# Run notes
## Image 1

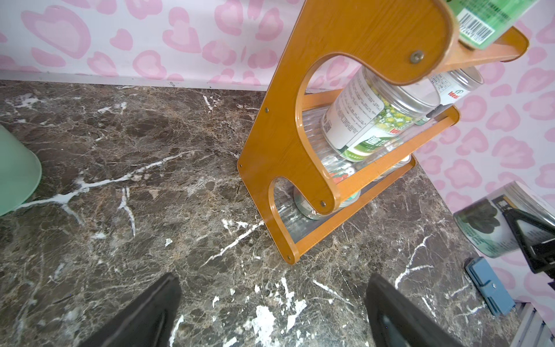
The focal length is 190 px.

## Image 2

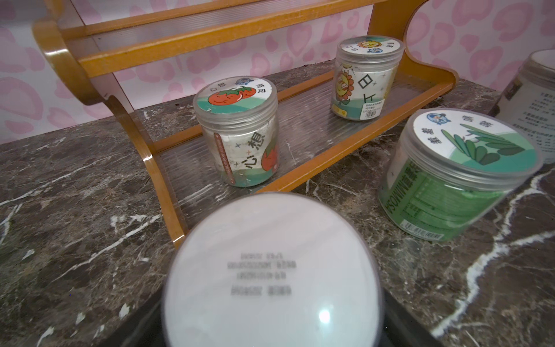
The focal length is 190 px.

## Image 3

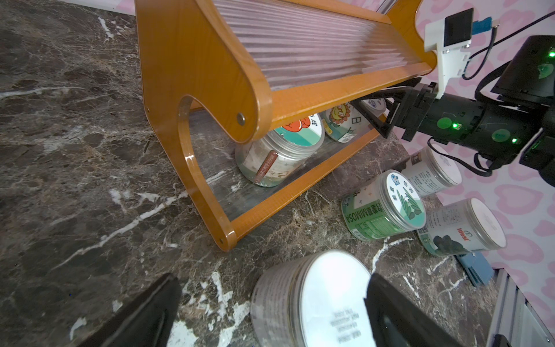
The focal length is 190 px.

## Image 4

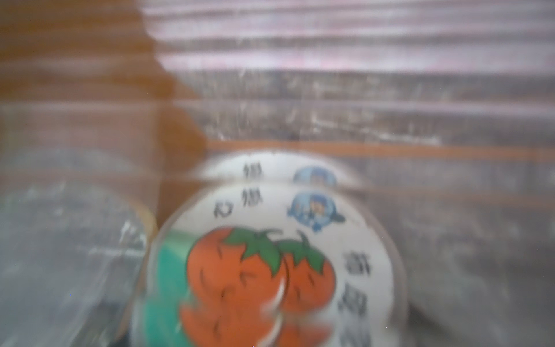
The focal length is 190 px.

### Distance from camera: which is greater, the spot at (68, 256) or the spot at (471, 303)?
The spot at (68, 256)

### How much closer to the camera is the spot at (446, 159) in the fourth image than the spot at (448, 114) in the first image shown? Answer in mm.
296 millimetres

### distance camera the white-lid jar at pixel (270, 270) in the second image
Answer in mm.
70 millimetres

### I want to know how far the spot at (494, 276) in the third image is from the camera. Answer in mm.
485 millimetres

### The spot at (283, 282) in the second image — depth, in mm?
67 millimetres

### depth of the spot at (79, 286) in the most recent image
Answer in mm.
160 millimetres

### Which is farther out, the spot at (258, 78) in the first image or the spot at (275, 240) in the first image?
The spot at (258, 78) in the first image

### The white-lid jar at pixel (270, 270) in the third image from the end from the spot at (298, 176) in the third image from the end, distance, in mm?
156 millimetres

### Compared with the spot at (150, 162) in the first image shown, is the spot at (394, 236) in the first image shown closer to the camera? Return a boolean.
False

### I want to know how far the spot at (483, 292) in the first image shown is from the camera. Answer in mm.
462 millimetres

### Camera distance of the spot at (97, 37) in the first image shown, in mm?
323 millimetres

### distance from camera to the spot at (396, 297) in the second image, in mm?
158 millimetres

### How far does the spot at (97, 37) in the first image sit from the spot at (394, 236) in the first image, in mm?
682 millimetres

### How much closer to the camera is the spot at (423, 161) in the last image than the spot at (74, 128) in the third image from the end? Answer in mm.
219 millimetres

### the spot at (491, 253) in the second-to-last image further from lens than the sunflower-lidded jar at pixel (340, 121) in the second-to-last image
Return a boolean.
True

